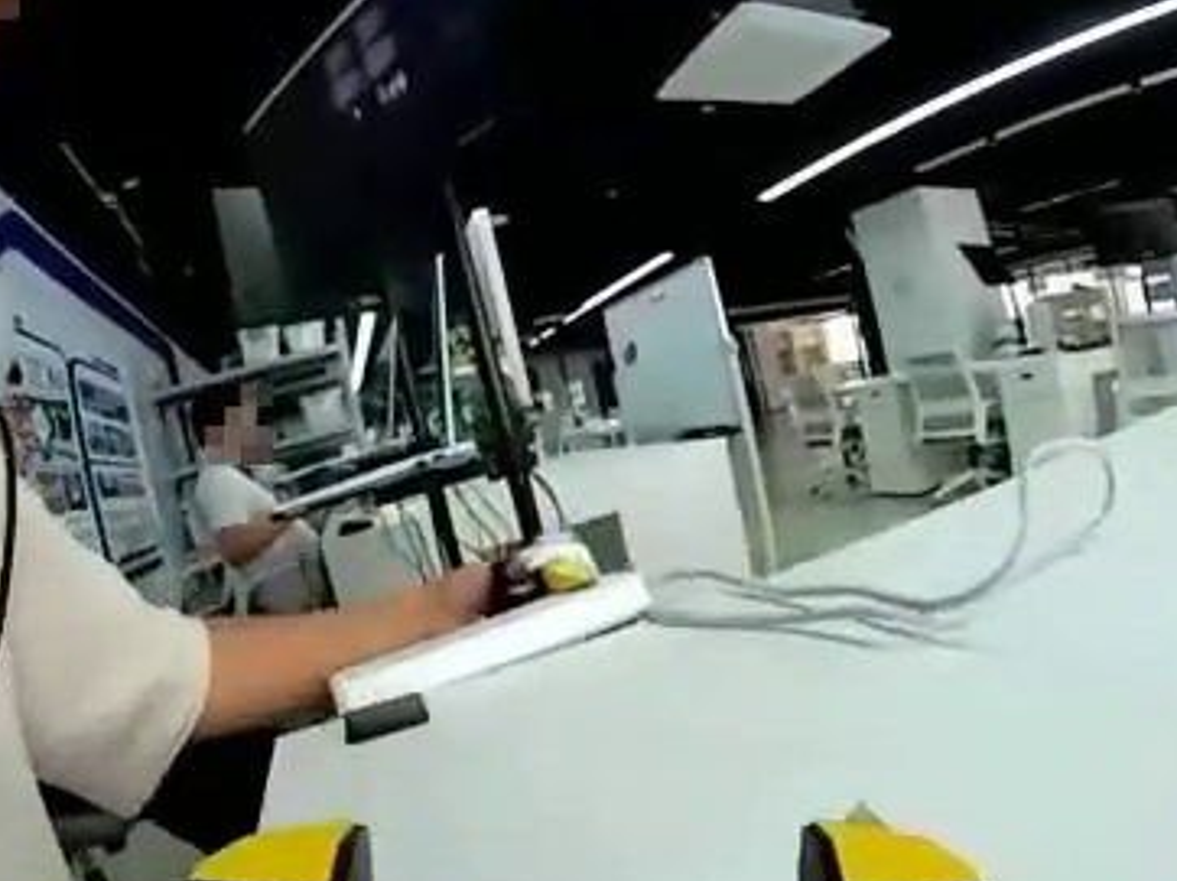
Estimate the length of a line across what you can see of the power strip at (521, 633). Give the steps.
Physical size ≈ 22.0 cm
Edge pixels: (337, 698), (644, 591)
Size in pixels = √((644 − 337)² + (698 − 591)²) = 325 px
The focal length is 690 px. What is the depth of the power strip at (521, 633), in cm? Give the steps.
Depth = focal length × physical size ÷ size in pixels = 690 × 22.0 ÷ 325 = 46.7 cm
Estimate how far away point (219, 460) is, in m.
2.12
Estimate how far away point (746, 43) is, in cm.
259.0
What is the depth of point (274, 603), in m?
2.02
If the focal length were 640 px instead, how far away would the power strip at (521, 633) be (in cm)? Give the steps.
Depth = focal length × physical size ÷ size in pixels = 640 × 22.0 ÷ 325 = 43.3 cm
